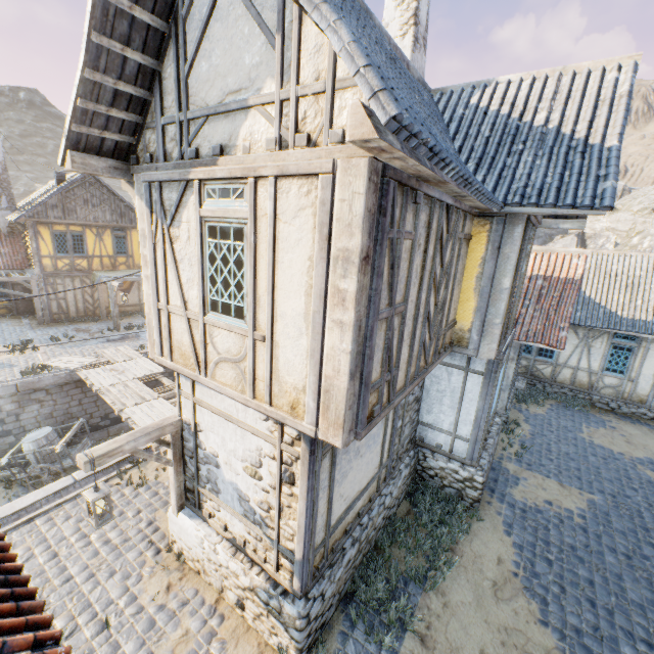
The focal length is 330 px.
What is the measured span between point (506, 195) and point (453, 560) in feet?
24.0

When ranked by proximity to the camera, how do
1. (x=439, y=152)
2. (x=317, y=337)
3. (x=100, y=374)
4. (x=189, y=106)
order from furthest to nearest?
(x=100, y=374) > (x=189, y=106) > (x=317, y=337) > (x=439, y=152)

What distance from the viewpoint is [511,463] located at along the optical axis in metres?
9.98

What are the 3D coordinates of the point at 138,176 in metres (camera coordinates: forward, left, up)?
(4.95, 2.85, 2.28)

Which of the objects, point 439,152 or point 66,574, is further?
point 66,574

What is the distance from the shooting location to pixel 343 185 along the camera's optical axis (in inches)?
121

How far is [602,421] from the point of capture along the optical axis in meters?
12.9

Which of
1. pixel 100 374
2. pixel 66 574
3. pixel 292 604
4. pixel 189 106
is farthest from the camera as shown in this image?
pixel 100 374

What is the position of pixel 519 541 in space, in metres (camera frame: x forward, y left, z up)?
(7.35, -4.33, -4.81)

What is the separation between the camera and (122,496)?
307 inches

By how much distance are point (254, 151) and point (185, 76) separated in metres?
1.51

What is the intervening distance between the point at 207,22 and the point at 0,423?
15838 millimetres

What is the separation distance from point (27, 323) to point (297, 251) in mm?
23646

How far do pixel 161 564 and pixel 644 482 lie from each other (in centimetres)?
1285

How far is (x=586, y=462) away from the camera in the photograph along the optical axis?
10.3 meters

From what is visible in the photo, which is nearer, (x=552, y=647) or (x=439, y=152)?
(x=439, y=152)

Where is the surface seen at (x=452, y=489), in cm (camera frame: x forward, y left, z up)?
(838, -321, -417)

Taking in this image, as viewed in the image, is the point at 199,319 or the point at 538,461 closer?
the point at 199,319

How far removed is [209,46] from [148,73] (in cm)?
112

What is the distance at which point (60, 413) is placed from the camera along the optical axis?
13.8 m

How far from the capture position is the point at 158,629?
17.3 feet

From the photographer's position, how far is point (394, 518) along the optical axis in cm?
759

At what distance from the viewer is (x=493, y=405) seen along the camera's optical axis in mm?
8898
